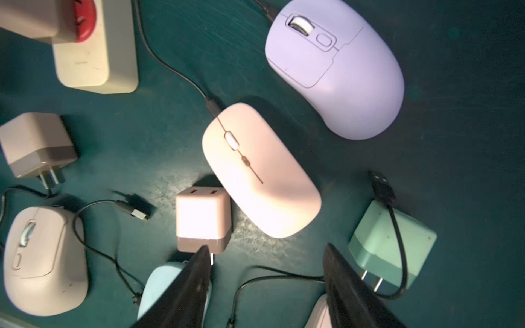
**Question:** Is the gripper's aim off the flat pink mouse near (261, 170) by no more than 30 mm? Reply YES or NO.
**Answer:** YES

**Question:** fingertips—the loose pink charger near (203, 221) distance in mm? Answer in a sentence.
**Answer:** Measured from the fingertips, the loose pink charger near (203, 221) is 68 mm away.

**Question:** I need the approach-axis distance from the fingertips to the flat pink mouse near (261, 170). Answer in mm. Answer in a sentence.
**Answer:** The forward distance from the fingertips along the gripper's axis to the flat pink mouse near (261, 170) is 57 mm.

